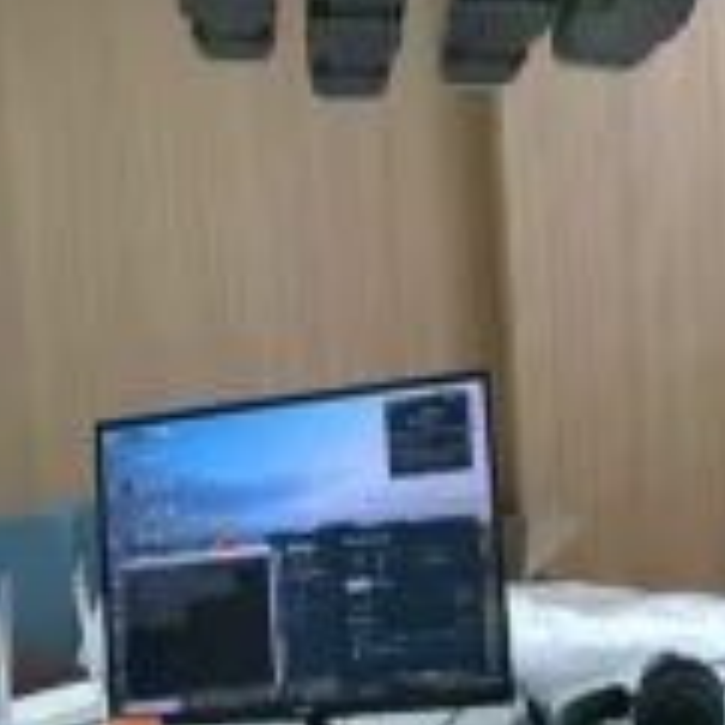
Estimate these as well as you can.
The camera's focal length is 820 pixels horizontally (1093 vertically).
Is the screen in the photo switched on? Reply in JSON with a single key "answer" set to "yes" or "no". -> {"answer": "yes"}
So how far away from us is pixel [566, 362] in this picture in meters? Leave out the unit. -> 2.6
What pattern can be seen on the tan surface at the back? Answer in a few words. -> Faint vertical streaks
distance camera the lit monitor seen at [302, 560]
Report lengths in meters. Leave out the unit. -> 1.1
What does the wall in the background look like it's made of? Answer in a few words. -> Light brown wood
